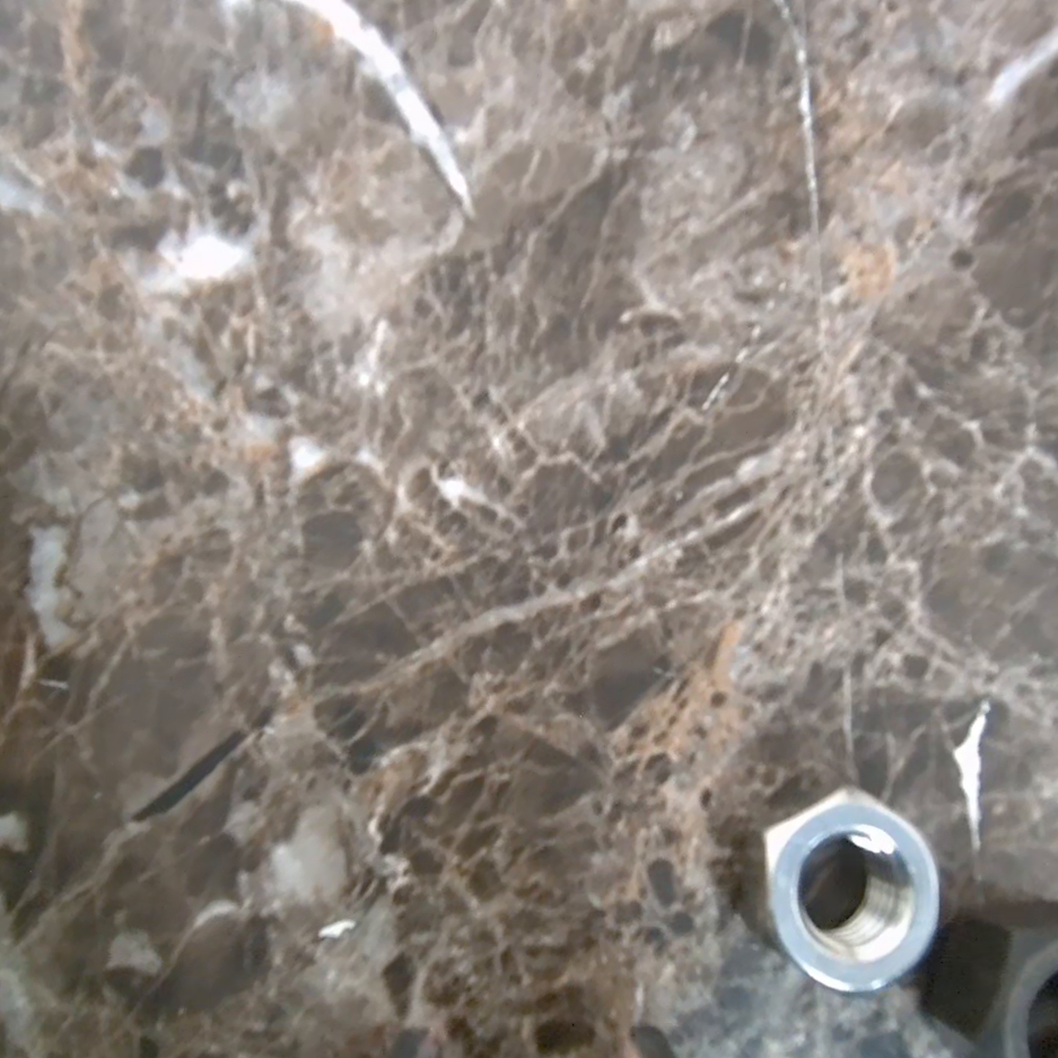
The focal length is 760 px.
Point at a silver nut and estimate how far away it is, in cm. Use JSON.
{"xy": [848, 862], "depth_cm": 10.1}
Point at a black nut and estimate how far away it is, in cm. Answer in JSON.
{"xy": [1051, 989], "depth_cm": 9.7}
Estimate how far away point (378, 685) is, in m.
0.103
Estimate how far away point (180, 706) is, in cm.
10.2
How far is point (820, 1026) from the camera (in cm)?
10.1
